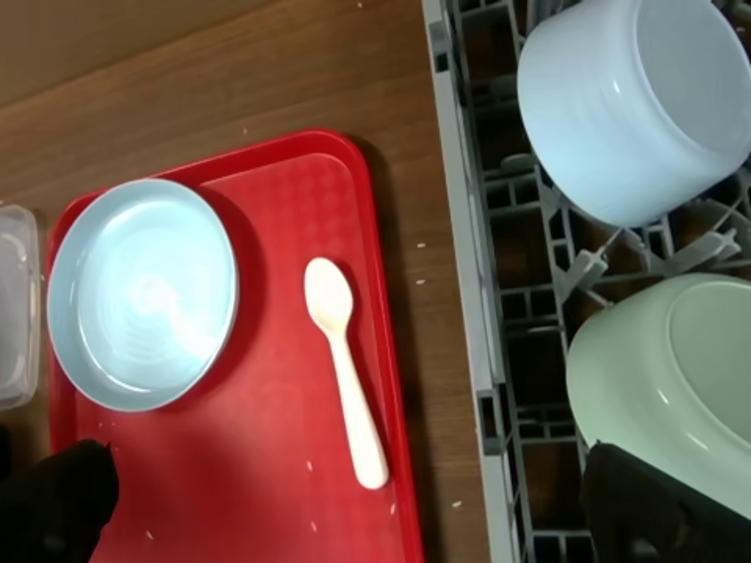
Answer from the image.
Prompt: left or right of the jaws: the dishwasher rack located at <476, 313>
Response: right

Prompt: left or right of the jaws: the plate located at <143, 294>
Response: left

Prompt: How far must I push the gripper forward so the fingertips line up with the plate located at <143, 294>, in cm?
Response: approx. 30.3 cm

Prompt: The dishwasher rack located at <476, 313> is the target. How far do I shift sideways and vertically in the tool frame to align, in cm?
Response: right: 6.0 cm / down: 4.2 cm

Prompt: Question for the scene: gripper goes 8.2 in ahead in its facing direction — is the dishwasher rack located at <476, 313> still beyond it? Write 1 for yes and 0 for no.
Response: 0

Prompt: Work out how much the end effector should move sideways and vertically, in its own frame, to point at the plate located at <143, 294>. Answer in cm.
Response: left: 16.9 cm / down: 11.4 cm

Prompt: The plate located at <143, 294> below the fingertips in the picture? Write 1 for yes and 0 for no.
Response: 0

